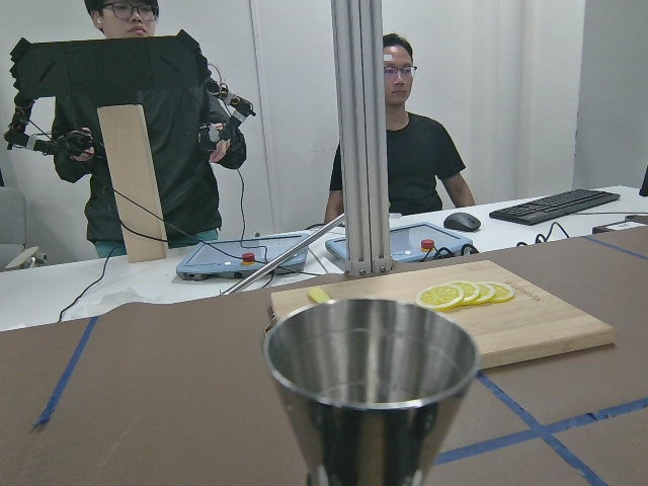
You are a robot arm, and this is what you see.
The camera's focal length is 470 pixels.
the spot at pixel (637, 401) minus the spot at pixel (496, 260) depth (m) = -0.4
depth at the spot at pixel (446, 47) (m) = 2.7
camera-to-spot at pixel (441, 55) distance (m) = 2.7
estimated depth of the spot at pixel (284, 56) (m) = 2.4
